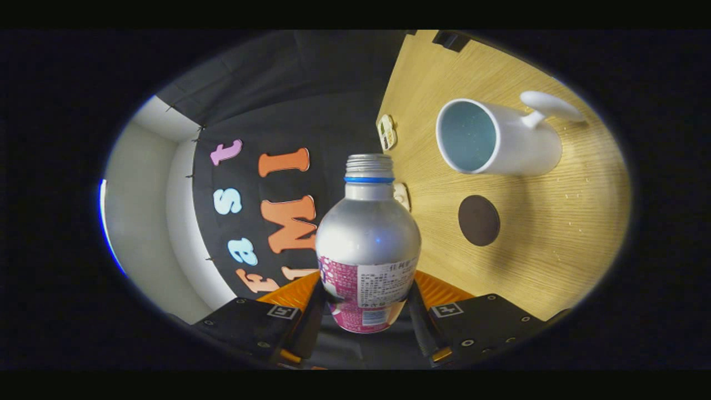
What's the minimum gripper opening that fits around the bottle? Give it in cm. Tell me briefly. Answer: The bottle: about 5.7 cm.
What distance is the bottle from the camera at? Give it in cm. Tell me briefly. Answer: The bottle sits about 8.3 cm away.
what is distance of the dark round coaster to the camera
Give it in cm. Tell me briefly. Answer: About 19.8 cm.
